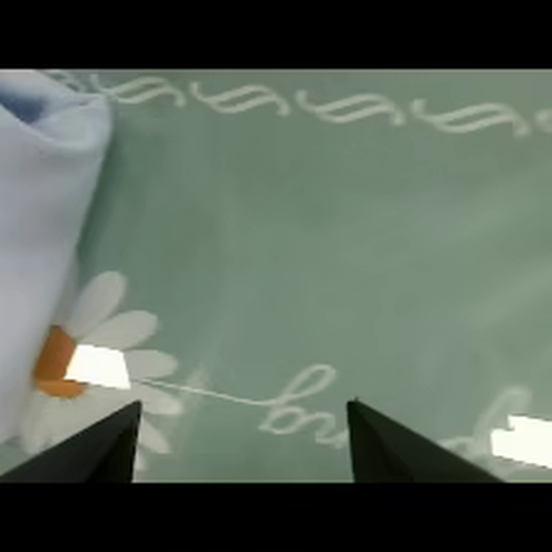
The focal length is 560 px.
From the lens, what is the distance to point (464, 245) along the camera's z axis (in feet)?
0.608

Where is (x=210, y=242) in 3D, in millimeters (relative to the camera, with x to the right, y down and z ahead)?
(-11, -24, 212)

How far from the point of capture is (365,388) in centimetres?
21.6

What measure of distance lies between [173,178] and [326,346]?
0.277 ft

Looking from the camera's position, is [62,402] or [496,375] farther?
[62,402]

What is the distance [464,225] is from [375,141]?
0.130 ft

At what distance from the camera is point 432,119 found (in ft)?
0.574

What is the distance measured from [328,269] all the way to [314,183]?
0.102 ft

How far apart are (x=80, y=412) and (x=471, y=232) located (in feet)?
0.629

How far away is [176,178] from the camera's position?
0.206 m

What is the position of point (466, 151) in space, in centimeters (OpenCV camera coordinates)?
(7.0, -4.8, 17.5)

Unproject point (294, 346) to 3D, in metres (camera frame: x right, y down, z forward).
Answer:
(0.021, 0.015, 0.219)

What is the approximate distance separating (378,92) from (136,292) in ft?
0.389

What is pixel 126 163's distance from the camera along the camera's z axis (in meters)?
0.209

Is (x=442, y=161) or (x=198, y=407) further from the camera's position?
(x=198, y=407)

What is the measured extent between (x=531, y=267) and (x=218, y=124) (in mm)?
113

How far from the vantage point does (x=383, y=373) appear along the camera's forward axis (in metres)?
0.211

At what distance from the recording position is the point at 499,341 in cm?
19.3

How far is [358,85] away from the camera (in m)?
0.177

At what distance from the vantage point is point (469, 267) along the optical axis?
0.615 feet
